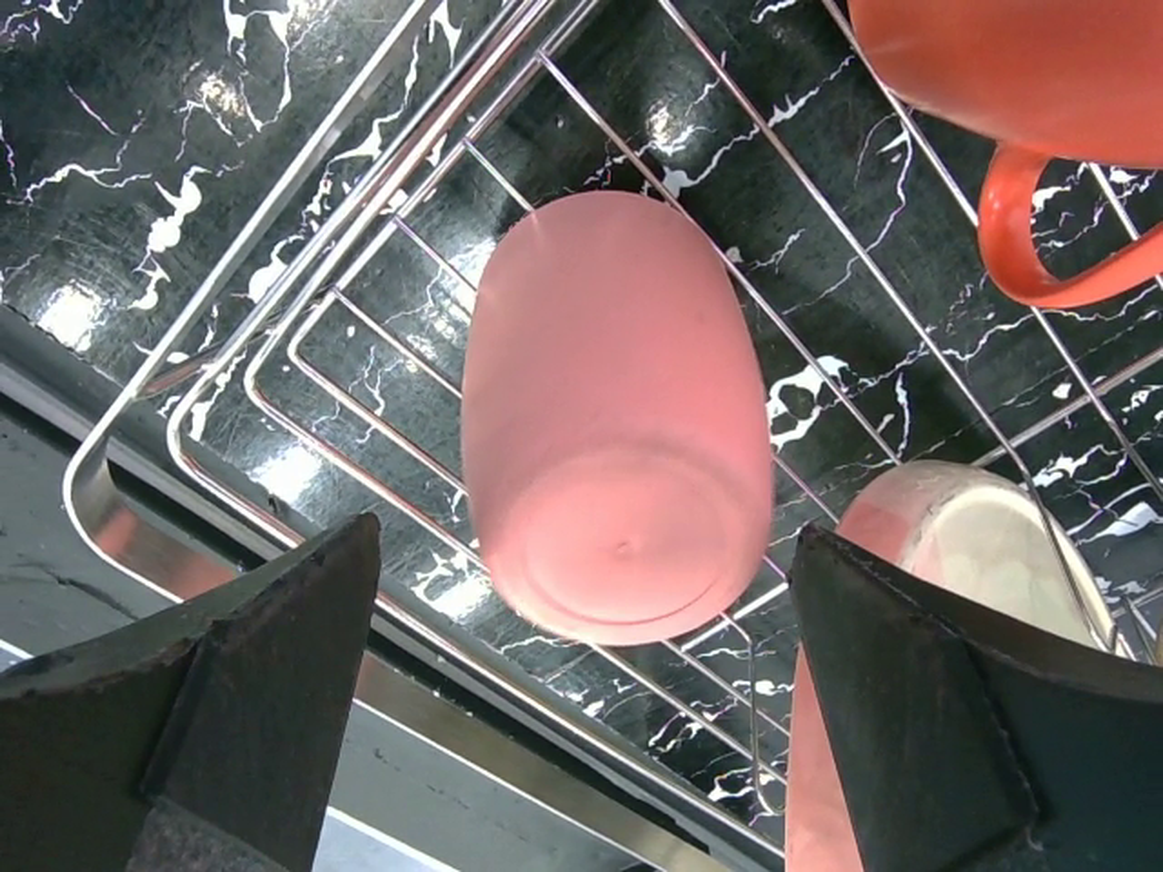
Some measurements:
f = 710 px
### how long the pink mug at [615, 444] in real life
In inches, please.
I make the pink mug at [615, 444] about 4.0in.

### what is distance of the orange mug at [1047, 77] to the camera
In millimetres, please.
Depth: 112mm.

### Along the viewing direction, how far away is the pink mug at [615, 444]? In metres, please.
Looks like 0.117m.

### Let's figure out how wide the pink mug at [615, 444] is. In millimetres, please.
Maybe 59mm.

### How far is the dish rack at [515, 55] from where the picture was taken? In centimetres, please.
About 20.2cm from the camera.

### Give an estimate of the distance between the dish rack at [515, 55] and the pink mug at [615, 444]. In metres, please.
It's about 0.142m.

